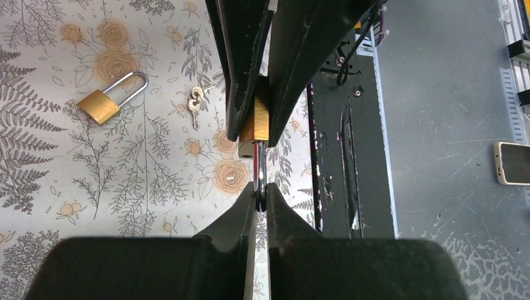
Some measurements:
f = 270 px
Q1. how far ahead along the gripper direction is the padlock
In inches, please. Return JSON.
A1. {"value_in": 4.9}

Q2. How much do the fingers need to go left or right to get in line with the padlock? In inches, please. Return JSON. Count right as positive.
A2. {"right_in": -6.5}

